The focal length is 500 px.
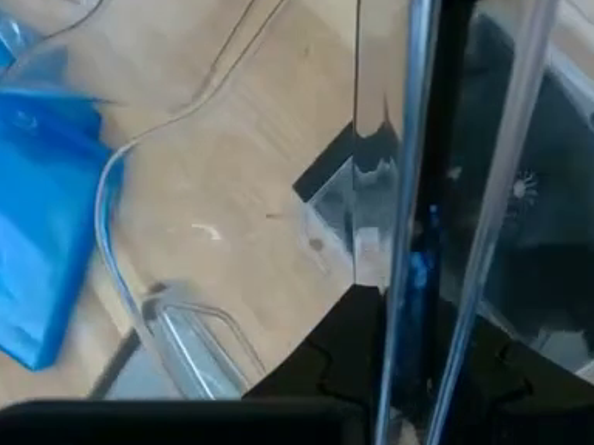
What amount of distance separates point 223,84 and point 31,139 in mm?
149

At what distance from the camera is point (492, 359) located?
6.8 cm

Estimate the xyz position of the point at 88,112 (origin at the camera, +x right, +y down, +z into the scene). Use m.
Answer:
(-0.141, -0.076, 0.356)

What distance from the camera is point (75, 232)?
0.349 m

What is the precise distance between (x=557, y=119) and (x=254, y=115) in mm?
157

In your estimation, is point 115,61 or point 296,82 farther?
point 115,61

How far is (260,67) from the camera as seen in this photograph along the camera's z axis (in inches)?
11.04

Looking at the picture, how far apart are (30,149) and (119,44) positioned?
0.093 metres

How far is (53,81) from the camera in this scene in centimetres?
37.8

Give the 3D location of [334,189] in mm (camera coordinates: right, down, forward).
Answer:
(20, -17, 254)

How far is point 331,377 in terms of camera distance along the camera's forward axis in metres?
0.065

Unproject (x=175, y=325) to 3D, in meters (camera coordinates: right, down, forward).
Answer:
(-0.073, 0.062, 0.316)

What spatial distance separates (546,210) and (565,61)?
2.43 inches

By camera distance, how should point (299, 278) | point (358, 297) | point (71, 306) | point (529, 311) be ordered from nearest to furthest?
point (358, 297)
point (529, 311)
point (299, 278)
point (71, 306)

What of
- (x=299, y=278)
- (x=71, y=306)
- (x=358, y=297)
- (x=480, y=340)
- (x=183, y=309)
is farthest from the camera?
(x=71, y=306)

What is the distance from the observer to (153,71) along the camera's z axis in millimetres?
328

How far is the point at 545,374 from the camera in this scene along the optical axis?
63mm

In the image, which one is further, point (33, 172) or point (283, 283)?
point (33, 172)

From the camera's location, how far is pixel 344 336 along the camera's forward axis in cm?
7.7

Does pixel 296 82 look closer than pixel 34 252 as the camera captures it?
Yes

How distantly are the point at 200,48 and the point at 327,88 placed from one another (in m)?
0.095

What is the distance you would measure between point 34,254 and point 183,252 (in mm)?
121

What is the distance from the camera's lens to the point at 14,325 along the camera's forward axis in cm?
37.8
